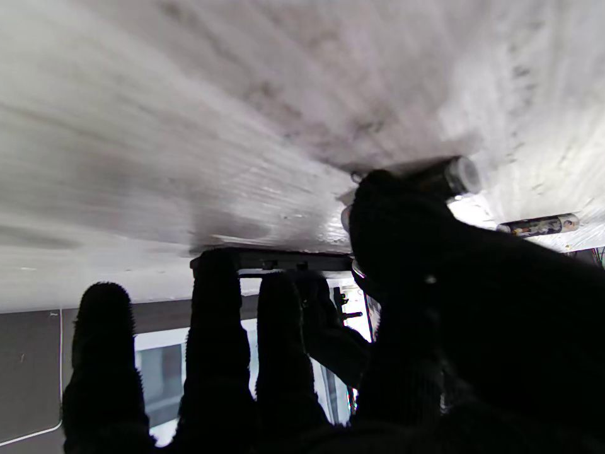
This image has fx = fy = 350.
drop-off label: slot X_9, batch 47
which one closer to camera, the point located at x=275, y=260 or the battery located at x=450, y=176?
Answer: the battery
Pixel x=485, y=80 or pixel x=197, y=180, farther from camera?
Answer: pixel x=197, y=180
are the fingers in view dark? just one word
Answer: yes
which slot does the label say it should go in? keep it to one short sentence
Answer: it should go in slot X_9.
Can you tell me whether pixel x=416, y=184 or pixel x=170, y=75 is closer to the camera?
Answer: pixel x=170, y=75
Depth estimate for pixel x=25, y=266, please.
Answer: roughly 13.9 centimetres
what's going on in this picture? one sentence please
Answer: dark, fuzzy-looking fingers reach toward a pale, streaky surface that has a couple of small cylinders and a long dark object on it.
